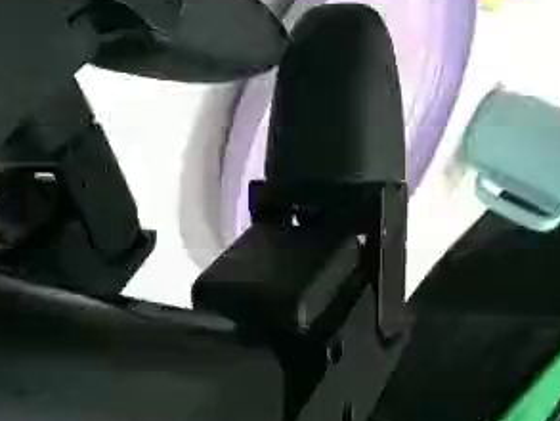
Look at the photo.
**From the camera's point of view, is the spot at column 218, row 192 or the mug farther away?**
mug

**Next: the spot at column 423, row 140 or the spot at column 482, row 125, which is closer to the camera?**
spot at column 423, row 140

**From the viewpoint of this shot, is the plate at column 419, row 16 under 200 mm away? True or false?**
False.

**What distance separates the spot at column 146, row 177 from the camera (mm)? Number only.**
279

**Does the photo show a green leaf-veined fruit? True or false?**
False.

